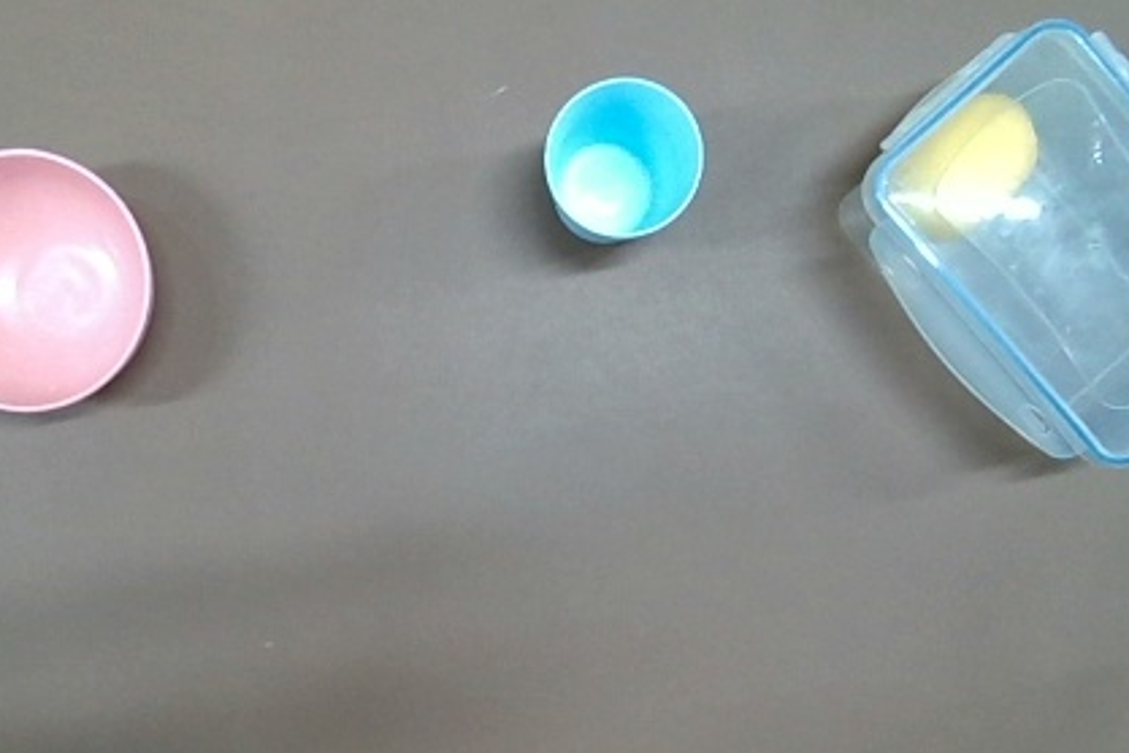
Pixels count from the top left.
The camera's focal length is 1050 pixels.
The bright blue cup seen at (626,155) is roughly 0.08m across.
From where the picture was taken, the bright blue cup seen at (626,155) is about 0.57m away.
